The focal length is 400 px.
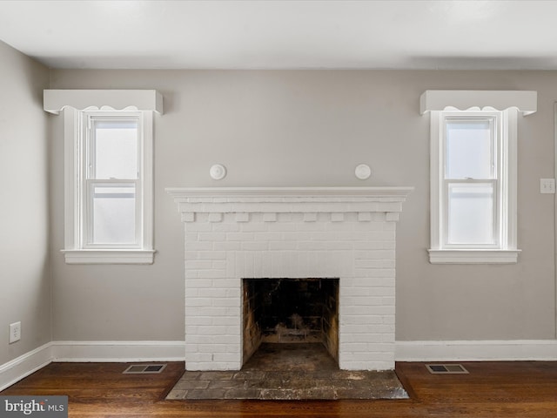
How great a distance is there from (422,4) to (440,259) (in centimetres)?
190

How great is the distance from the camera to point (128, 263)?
323 centimetres

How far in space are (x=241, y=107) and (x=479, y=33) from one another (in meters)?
1.77

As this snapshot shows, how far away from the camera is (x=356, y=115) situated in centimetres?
323

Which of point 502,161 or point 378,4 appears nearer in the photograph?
point 378,4

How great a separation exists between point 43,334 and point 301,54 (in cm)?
297

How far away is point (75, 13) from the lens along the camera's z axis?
237 cm

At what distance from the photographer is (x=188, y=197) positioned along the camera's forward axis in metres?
2.94

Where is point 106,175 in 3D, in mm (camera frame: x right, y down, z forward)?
(-1430, -279, 3303)

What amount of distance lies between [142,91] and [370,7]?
5.93 ft

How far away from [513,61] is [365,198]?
1.59 meters

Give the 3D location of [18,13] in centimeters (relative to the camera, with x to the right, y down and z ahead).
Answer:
(-154, -116, 236)

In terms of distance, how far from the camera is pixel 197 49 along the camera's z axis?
287 centimetres

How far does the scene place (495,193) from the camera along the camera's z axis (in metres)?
3.29

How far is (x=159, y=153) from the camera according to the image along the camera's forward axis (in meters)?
3.23

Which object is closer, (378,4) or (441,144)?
(378,4)

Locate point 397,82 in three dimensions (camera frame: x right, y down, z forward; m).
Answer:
(0.97, -1.03, 3.23)

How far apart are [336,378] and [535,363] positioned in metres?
1.65

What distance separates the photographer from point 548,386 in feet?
9.00

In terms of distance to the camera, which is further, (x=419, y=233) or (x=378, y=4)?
(x=419, y=233)

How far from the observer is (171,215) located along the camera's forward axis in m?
3.24
